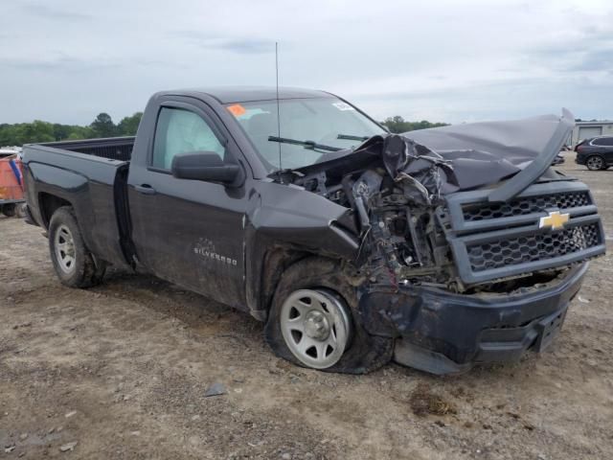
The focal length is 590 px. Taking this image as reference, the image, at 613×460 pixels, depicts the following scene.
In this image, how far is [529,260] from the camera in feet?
11.1

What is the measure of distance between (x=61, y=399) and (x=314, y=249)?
5.96 ft

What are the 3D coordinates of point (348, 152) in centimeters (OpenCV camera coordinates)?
(26, -47, 363)

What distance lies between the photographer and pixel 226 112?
430 centimetres

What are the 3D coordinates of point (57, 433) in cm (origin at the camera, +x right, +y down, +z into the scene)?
(-137, 112, 324)

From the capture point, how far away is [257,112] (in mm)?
4441

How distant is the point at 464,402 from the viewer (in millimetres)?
3455

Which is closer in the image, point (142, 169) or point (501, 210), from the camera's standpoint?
point (501, 210)

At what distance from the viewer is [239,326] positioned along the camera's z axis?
189 inches

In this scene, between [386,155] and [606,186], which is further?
[606,186]

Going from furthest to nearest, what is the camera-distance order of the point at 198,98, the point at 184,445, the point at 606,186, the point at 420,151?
1. the point at 606,186
2. the point at 198,98
3. the point at 420,151
4. the point at 184,445

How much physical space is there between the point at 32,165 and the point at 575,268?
17.7 ft

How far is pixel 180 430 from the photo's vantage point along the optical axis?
3.21 meters

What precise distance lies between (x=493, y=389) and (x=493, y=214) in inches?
43.4

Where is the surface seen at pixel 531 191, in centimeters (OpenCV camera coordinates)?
(131, -23, 345)

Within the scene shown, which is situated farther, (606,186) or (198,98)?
(606,186)

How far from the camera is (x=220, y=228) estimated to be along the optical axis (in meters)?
4.12

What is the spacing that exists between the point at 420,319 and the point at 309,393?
0.83m

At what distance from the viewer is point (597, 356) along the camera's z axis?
408 cm

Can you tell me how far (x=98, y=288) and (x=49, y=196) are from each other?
1.16 metres

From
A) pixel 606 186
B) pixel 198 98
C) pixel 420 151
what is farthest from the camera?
pixel 606 186

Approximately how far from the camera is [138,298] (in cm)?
574

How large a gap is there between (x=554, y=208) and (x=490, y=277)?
0.72 meters
